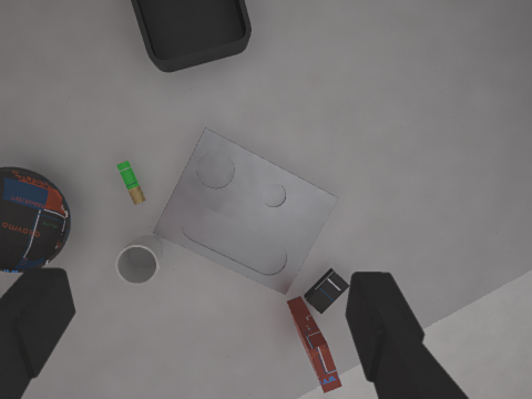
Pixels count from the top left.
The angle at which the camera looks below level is 79°.
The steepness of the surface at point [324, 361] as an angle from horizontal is 0°.
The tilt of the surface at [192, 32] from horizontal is 0°.
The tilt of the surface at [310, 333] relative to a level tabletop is 90°.
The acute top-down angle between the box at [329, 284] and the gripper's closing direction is 47°.
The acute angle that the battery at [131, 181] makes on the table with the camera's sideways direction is 69°.
